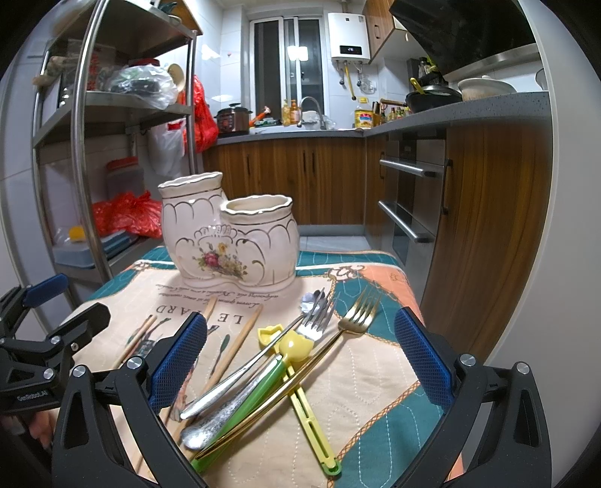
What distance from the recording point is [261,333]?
0.192 m

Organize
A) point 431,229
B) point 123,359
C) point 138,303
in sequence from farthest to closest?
point 431,229 → point 138,303 → point 123,359

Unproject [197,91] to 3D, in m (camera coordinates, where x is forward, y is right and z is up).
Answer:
(1.141, -0.676, 1.023)

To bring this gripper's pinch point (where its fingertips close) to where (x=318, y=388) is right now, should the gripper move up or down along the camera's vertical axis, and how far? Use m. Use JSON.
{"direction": "down", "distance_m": 0.064}

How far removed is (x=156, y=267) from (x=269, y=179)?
1380mm

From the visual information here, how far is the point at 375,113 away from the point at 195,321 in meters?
1.990

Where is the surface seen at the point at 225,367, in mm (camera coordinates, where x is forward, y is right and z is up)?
(161, -61, -96)

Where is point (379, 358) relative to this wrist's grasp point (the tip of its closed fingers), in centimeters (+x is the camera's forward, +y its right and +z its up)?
(3.5, 6.2, -5.3)

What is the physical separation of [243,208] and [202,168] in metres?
1.560

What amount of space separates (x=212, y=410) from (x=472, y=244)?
541 mm

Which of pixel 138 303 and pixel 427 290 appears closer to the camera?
pixel 138 303

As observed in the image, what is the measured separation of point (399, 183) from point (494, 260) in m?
0.633

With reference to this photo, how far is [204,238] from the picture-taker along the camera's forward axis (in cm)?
23.7

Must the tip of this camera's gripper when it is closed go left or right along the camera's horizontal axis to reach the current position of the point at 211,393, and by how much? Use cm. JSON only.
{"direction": "left", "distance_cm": 6.6}

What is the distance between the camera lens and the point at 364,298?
23.9 centimetres

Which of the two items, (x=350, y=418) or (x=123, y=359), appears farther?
(x=123, y=359)

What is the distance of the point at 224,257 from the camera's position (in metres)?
0.243

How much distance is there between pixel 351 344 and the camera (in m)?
0.182

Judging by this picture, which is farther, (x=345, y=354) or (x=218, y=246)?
(x=218, y=246)

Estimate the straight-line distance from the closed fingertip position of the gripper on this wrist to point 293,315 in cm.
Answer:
10.0

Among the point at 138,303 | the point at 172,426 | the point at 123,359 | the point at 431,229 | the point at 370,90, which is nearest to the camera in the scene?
the point at 172,426

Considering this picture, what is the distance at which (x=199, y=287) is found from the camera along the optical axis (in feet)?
0.886

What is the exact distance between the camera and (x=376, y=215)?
52.23 inches

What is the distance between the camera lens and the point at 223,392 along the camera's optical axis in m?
0.138

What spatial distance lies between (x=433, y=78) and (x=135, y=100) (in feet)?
5.577

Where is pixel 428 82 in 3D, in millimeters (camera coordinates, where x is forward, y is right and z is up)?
(1176, 933, 1209)

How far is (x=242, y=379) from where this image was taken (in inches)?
5.97
